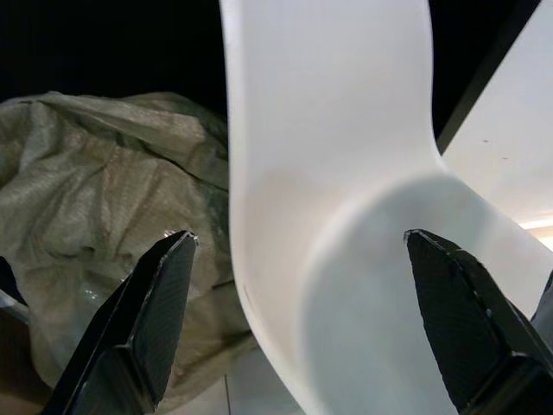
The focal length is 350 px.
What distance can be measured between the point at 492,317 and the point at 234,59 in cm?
25.4

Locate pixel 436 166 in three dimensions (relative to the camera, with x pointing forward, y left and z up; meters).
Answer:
(0.537, -0.241, 0.061)

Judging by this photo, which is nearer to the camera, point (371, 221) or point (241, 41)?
point (241, 41)

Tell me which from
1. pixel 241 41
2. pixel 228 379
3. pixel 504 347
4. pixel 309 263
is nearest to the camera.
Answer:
pixel 504 347

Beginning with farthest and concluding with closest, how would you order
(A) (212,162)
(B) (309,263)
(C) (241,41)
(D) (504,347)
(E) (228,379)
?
(E) (228,379), (B) (309,263), (A) (212,162), (C) (241,41), (D) (504,347)

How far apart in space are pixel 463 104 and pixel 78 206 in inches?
22.15

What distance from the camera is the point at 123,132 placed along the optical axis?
32.4cm

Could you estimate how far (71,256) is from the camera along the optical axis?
342 millimetres

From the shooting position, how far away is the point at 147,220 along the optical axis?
36.2 centimetres

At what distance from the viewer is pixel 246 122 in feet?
0.953

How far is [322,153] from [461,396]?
13.57 inches

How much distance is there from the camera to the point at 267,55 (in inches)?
11.81

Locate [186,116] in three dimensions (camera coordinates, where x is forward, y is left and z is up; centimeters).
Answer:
(32.3, 8.5, 8.3)

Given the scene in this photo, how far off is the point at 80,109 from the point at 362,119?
0.998 feet

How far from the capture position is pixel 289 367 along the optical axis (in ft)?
1.204

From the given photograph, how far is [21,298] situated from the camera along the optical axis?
1.345 ft

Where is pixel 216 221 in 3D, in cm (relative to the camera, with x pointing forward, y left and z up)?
(38.6, 6.8, -1.7)

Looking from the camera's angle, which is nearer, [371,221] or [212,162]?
[212,162]

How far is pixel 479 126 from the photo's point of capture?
1.981 ft

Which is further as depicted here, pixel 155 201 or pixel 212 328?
pixel 212 328

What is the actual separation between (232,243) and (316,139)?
150 millimetres

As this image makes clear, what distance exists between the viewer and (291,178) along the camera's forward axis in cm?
37.5

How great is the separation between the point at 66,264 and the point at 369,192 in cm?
38.5
